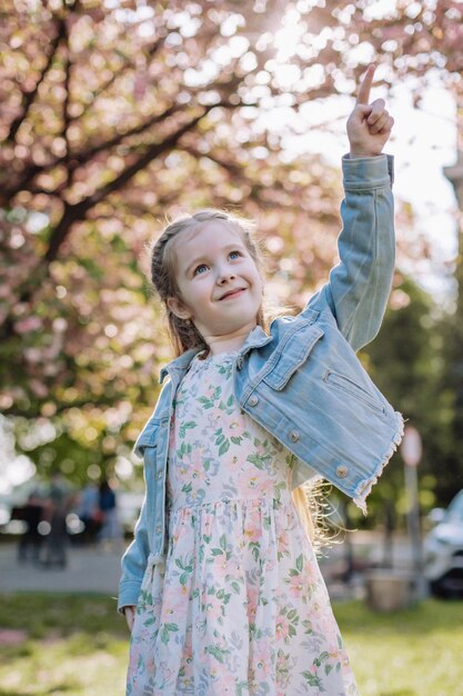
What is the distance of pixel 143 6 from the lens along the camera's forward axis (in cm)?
579

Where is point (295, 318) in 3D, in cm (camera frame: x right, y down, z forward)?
(17, -8, 254)

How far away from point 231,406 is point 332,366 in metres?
0.31

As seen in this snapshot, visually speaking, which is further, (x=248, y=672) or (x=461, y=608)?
(x=461, y=608)

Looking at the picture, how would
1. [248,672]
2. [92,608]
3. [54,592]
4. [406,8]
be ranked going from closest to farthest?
1. [248,672]
2. [406,8]
3. [92,608]
4. [54,592]

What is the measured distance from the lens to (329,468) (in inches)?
92.5

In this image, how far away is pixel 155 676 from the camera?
247cm

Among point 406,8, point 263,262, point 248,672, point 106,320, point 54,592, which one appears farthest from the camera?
point 54,592

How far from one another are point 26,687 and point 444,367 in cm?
2739

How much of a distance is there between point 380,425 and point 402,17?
3124 millimetres

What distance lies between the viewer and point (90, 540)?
2398cm

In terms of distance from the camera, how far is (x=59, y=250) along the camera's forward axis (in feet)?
25.5

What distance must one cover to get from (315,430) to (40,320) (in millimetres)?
4985

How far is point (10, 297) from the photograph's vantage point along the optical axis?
6863mm

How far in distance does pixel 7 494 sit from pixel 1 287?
92.9 feet

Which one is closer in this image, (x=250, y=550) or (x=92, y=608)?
(x=250, y=550)

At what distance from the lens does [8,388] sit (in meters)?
7.33

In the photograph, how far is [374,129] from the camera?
7.72ft

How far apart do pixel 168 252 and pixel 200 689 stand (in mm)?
1164

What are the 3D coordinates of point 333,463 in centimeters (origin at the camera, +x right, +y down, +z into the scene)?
(25, 28, 235)

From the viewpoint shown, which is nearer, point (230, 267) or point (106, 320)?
point (230, 267)

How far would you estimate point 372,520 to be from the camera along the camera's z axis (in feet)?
112

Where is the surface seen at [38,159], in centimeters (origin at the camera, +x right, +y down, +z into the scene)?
(-149, -145, 754)
